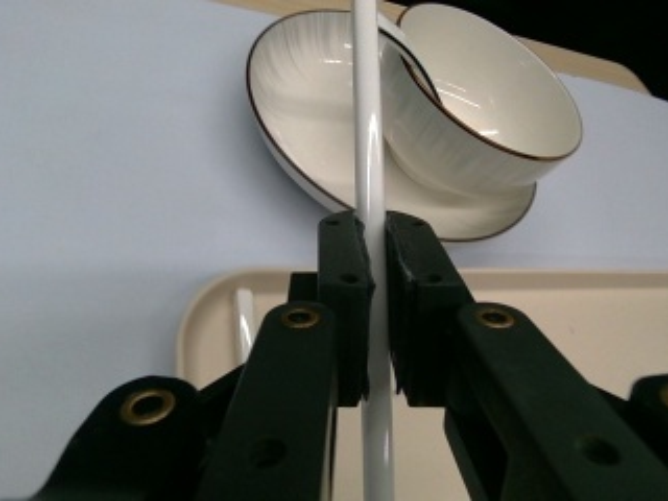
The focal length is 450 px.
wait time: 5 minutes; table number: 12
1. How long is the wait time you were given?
5 minutes
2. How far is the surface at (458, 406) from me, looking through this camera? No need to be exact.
approximately 8 cm
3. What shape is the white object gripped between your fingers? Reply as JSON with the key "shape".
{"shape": "long thin rod"}
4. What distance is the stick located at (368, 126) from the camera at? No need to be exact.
approximately 11 cm
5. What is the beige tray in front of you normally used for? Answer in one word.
Carrying
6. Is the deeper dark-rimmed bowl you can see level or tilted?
The deeper bowl is tilted to one side.
